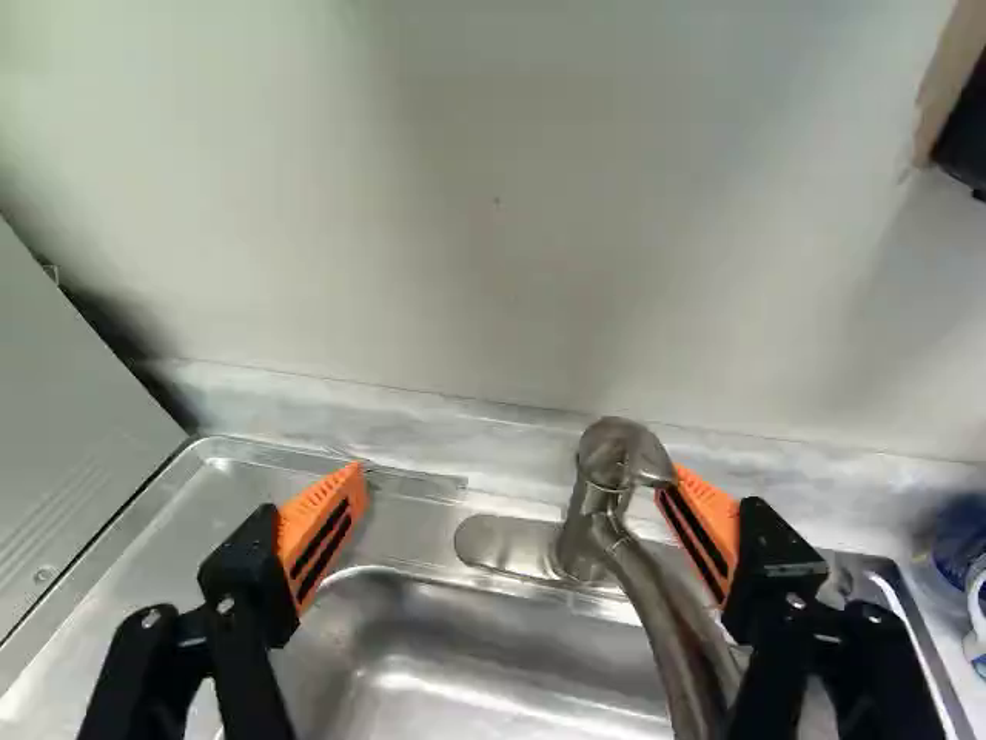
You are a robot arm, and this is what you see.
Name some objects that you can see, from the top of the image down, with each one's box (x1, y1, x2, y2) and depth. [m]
- metal faucet: [553, 416, 741, 740]; 0.144 m
- stainless steel sink: [0, 438, 974, 740]; 0.436 m

